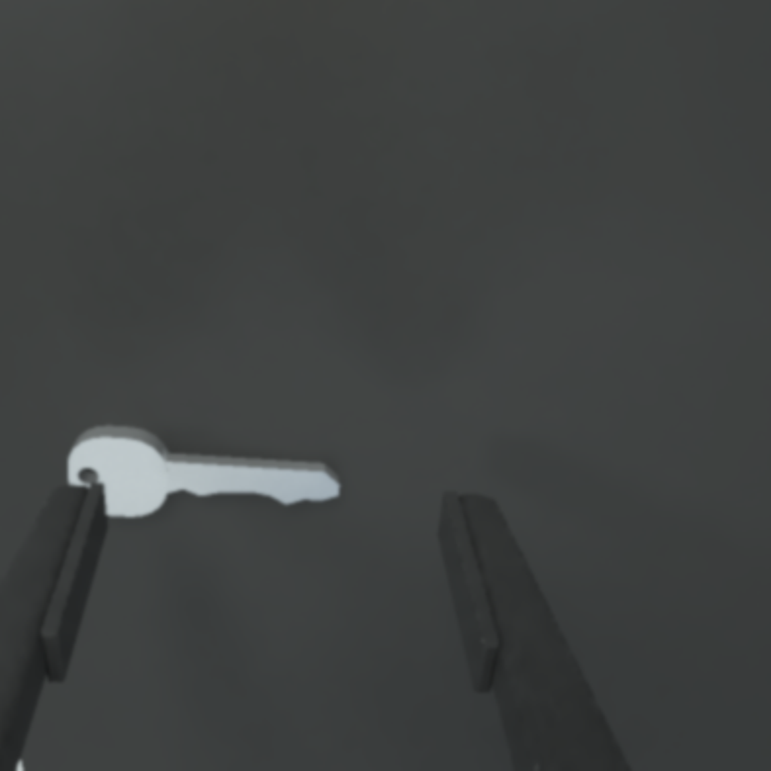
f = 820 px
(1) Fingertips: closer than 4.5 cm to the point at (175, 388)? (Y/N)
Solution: Y
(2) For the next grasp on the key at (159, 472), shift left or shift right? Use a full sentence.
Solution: With the gripper as reference, the key at (159, 472) sits to the left.
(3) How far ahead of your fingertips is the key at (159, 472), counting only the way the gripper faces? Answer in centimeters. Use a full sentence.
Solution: The fingertips would draw level with the key at (159, 472) after a forward move of 2.3 cm.
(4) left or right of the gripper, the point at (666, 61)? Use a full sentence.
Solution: From the hand's current position, the point at (666, 61) is to the right.
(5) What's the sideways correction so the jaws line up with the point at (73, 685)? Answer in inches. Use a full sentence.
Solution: The side-to-side move that centers the gripper on the point at (73, 685) is 1.8 in to the left.
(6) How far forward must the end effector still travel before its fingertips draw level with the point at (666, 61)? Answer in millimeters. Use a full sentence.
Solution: The gripper's remaining advance to be level with the point at (666, 61) is 25 mm.
